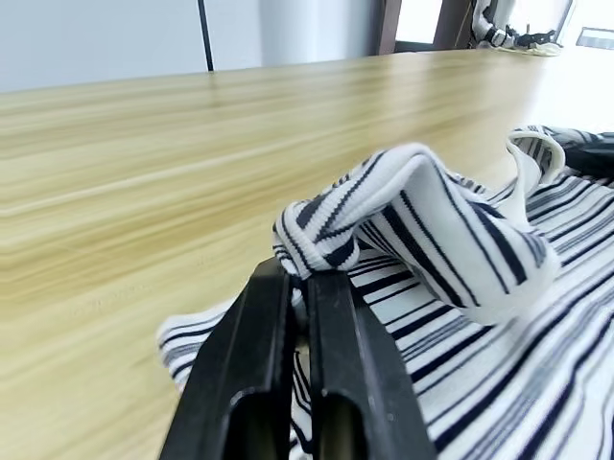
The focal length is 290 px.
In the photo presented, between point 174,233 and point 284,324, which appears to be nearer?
point 284,324

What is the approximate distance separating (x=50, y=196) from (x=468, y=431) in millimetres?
362

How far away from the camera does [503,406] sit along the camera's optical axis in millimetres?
128

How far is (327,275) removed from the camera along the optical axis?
73 millimetres

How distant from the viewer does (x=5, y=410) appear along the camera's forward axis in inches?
5.08

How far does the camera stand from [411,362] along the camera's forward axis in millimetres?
131

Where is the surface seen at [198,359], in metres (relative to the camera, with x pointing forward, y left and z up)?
(0.061, 0.023, -0.024)

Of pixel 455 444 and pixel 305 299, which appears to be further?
pixel 455 444

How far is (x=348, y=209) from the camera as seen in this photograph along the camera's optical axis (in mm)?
76

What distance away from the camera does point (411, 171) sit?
0.077 m

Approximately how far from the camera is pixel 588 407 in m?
0.130

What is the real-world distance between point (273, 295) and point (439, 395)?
0.341 ft

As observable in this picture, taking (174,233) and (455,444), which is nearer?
(455,444)

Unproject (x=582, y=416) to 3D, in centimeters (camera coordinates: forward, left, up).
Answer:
(12.7, -12.2, -7.6)

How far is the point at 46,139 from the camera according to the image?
0.379m

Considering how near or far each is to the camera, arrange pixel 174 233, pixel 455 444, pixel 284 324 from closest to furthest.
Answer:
1. pixel 284 324
2. pixel 455 444
3. pixel 174 233

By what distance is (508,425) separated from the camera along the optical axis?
12.4 centimetres

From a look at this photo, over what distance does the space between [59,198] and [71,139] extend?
173 millimetres

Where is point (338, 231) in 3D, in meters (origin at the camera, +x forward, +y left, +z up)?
(0.076, -0.008, 0.004)

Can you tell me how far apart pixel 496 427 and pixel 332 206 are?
12.3cm

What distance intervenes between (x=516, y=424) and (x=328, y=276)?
0.394ft

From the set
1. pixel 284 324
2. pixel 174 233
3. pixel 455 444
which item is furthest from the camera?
pixel 174 233

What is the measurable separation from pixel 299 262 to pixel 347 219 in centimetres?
1.7
